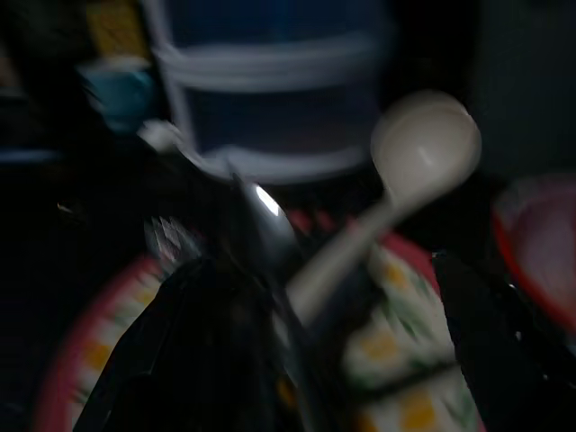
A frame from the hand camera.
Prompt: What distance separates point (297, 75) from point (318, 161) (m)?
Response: That's roughly 0.081 metres.

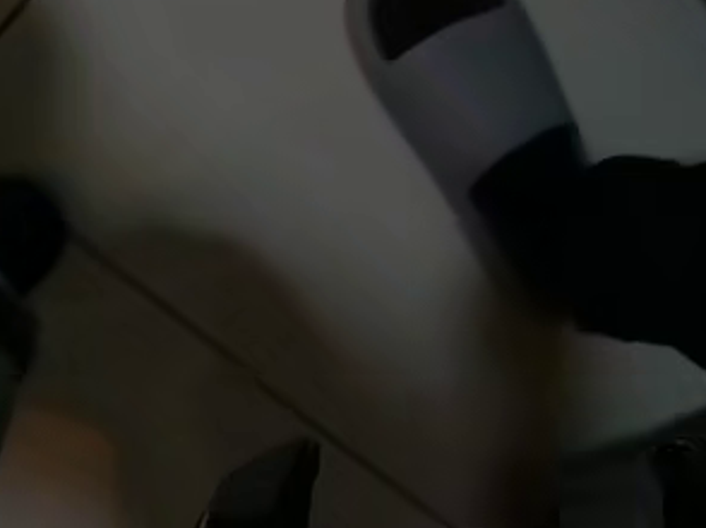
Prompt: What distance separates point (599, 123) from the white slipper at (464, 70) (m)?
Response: That's roughly 0.128 metres.

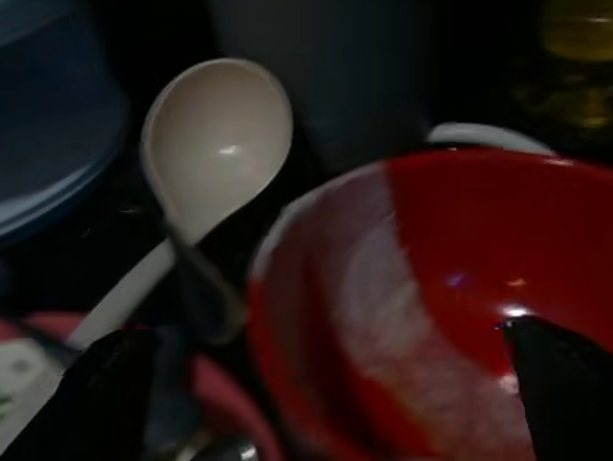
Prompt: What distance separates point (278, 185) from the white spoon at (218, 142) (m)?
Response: That's roughly 0.037 metres.

